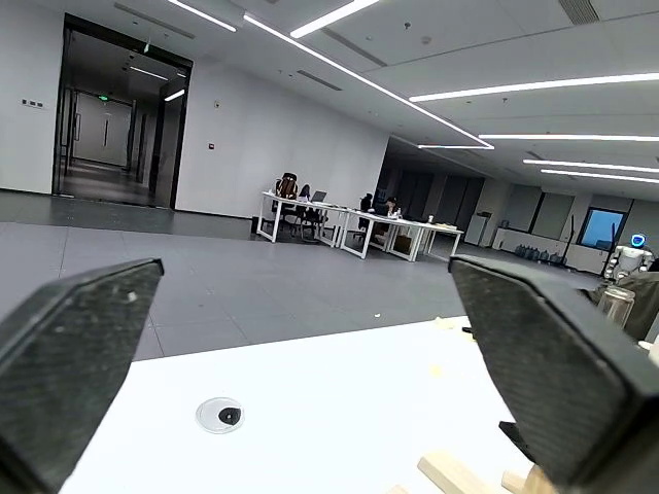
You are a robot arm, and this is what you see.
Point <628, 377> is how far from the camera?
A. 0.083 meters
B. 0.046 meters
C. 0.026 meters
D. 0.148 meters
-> B.
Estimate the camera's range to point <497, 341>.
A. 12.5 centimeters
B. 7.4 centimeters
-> B.
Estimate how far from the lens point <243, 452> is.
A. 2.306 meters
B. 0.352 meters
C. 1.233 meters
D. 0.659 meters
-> B.
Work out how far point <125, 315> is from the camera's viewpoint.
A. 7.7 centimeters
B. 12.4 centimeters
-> A.
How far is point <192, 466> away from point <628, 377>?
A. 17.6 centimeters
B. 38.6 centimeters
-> B.
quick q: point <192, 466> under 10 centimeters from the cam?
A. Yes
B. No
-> B.
